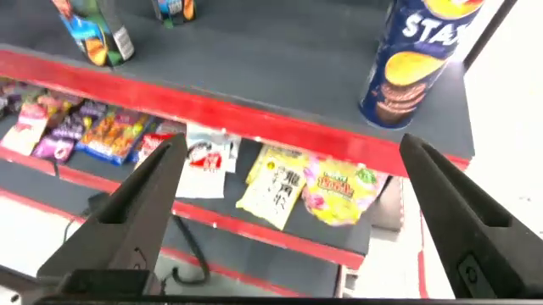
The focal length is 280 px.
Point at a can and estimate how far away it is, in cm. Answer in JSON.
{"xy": [427, 22], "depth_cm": 21.9}
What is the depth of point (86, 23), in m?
0.329
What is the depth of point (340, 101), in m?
0.349
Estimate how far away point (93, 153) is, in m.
0.795
